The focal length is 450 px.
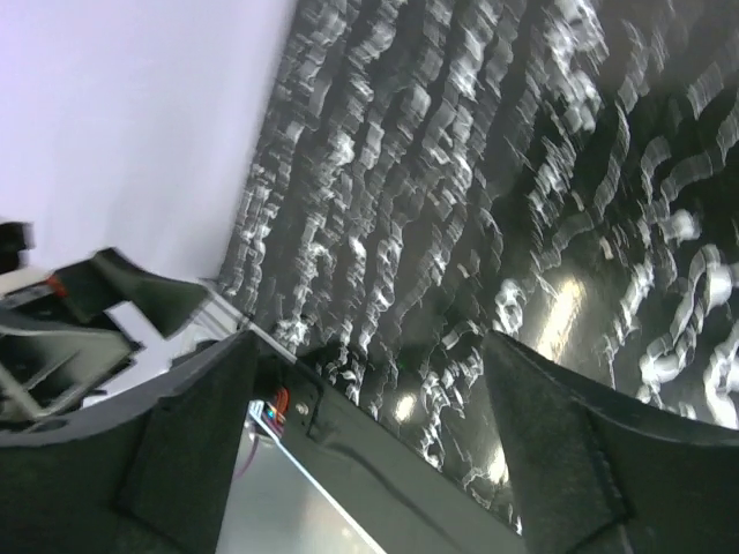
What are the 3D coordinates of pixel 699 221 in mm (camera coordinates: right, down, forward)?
(241, -45, 331)

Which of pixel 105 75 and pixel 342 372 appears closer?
pixel 342 372

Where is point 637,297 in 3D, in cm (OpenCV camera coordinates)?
(20.8, 1.2, 35.4)

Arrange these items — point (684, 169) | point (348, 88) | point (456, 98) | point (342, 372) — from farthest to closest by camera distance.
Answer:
point (348, 88) > point (342, 372) > point (456, 98) > point (684, 169)

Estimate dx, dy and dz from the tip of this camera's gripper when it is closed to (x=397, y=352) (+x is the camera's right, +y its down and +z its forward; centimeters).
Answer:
(2.9, 6.1, 36.4)

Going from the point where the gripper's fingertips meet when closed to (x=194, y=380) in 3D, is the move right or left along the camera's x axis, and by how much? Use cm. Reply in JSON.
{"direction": "left", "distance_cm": 3.8}

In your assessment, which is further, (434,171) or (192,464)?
(434,171)

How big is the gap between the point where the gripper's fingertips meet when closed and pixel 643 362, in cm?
29.2

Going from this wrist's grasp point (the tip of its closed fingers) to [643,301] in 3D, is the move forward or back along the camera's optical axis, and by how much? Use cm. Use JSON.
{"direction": "forward", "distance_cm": 20.2}

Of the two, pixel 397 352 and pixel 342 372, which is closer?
pixel 397 352

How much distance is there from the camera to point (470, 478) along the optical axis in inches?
17.20

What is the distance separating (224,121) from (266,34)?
16.8 centimetres

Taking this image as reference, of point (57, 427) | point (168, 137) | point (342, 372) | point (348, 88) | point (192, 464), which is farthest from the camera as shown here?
point (168, 137)

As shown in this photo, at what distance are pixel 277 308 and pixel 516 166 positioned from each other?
403 mm

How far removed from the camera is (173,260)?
814 millimetres

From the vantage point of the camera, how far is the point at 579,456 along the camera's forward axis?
7.9cm

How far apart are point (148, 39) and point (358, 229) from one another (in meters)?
0.44

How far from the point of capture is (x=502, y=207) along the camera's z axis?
442 millimetres

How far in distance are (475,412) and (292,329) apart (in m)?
0.31

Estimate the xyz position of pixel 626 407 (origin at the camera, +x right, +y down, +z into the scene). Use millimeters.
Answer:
(46, 23, 82)

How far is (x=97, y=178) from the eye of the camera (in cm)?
68.7

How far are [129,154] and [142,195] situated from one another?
6.8 cm

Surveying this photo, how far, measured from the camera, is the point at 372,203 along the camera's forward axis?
22.24 inches

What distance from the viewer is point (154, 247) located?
2.565 feet

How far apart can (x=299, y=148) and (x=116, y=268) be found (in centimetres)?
36.1

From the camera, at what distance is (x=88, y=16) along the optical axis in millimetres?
612

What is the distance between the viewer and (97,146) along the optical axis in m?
0.67
